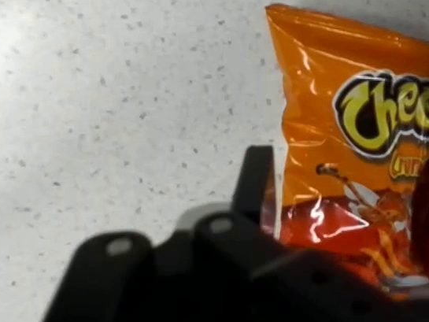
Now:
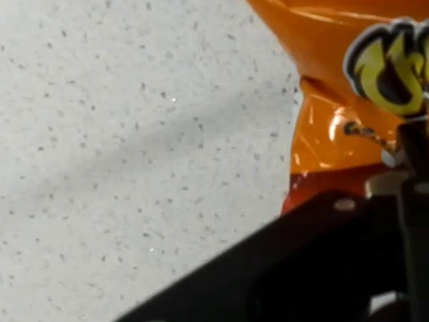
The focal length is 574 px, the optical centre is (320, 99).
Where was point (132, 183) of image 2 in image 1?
hidden
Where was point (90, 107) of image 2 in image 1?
hidden
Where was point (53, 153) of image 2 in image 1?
hidden
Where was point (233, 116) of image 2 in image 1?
hidden
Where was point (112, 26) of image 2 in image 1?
[238, 131]
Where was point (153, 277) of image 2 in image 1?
out of view
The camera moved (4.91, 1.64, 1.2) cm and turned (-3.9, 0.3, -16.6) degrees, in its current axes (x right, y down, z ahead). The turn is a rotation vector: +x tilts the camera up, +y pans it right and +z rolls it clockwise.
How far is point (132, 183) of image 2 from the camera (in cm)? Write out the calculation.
In image 1: hidden, so can't triangulate
Depth: about 25.8 cm
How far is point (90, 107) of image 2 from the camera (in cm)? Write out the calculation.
In image 1: hidden, so can't triangulate
Depth: about 24.8 cm
